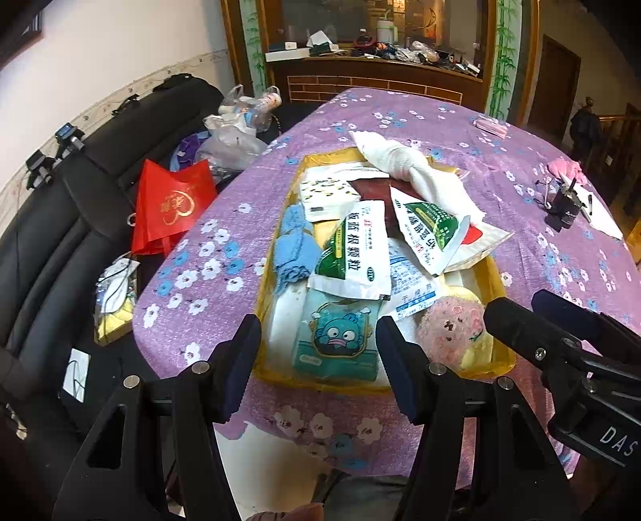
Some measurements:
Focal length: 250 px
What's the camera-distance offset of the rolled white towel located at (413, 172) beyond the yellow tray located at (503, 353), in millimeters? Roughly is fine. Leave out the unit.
94
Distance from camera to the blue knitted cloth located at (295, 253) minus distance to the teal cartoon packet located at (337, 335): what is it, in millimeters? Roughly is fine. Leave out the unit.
29
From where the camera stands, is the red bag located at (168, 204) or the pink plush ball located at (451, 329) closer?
pink plush ball
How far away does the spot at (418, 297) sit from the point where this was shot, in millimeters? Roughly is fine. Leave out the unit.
166
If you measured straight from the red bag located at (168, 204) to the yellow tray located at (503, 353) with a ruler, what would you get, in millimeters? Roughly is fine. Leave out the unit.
796
